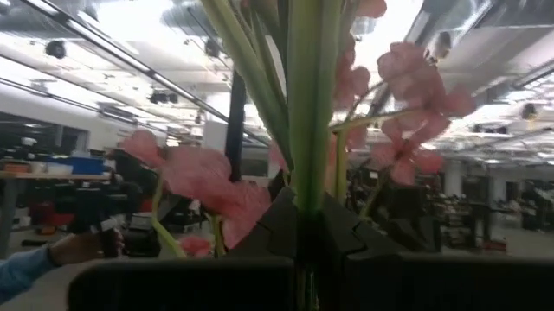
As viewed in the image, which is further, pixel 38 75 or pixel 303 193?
pixel 38 75

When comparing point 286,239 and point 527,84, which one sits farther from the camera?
point 527,84

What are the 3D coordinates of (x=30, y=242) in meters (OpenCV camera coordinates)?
(-2.750, 1.002, 3.098)

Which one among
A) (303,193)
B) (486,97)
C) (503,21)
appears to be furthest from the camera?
(486,97)

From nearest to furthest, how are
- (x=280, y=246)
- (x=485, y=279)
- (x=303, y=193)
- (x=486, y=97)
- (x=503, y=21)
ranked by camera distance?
(x=485, y=279)
(x=280, y=246)
(x=303, y=193)
(x=503, y=21)
(x=486, y=97)

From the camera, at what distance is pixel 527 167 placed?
13.688 feet

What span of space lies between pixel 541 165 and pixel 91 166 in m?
6.154

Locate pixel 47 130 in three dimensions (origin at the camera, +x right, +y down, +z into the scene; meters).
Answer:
(-3.458, -0.354, 4.173)

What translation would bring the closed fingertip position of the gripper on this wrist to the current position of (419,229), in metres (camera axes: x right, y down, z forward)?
(0.210, 0.098, 0.316)

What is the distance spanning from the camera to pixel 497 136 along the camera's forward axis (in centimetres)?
432.5

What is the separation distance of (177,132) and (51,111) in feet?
6.160

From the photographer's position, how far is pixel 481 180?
4.346m

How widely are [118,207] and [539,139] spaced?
18.339 ft

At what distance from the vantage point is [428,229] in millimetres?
423

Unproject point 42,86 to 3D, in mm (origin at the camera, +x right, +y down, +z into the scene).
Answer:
(-3542, -1014, 4194)

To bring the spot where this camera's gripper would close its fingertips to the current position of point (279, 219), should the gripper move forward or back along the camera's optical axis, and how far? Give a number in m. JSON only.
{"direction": "back", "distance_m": 0.035}

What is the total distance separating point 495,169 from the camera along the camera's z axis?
4.294 m

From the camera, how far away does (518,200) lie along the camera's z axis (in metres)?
4.182

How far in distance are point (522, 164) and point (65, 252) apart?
554.2 cm

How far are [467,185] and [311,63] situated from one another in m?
5.314

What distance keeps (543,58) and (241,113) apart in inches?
163.62

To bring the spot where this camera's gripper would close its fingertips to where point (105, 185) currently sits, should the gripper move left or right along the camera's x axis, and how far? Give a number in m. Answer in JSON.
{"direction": "left", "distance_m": 0.362}

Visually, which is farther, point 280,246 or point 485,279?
point 280,246

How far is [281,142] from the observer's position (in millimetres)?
94

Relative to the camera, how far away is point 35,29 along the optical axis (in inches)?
123.69

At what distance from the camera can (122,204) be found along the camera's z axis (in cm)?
56.9

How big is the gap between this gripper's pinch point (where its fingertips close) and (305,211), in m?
0.021
